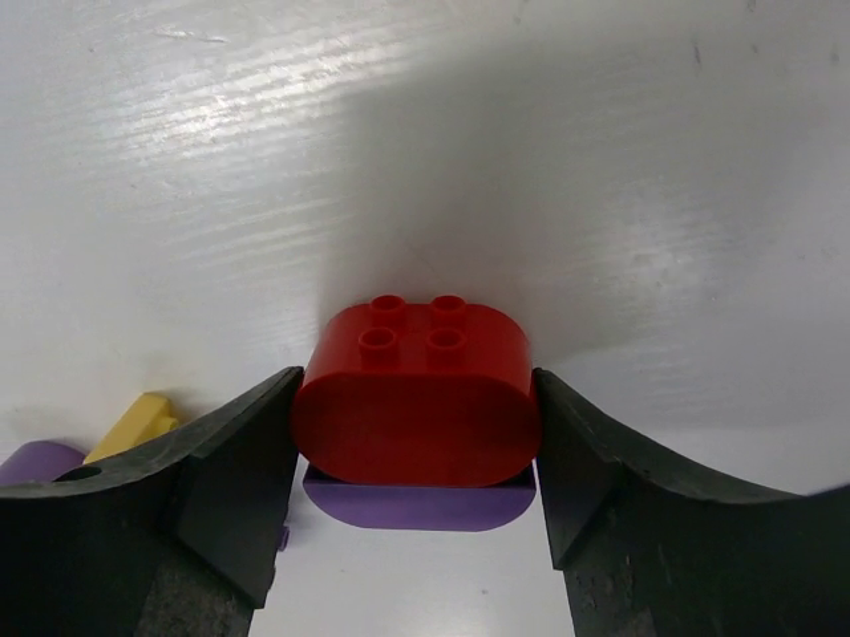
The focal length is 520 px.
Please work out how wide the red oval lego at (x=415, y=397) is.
53 millimetres
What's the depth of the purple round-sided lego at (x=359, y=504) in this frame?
142 millimetres
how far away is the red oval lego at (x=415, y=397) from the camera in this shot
120 millimetres
